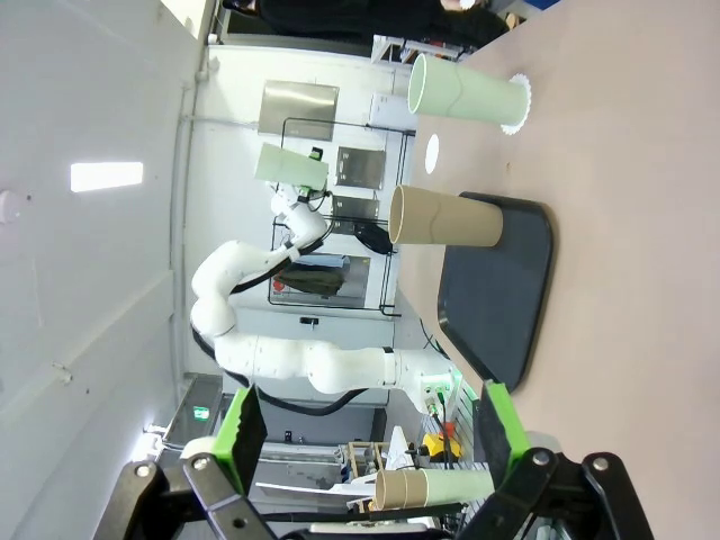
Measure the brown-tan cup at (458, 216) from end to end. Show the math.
Physical size ≈ 16.9 cm
Endpoints: (391, 214), (502, 218)
Size in pixels = √((502 − 391)² + (218 − 214)²) = 111 px
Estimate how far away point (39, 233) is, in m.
1.787
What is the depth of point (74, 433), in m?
2.114
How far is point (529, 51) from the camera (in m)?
0.494
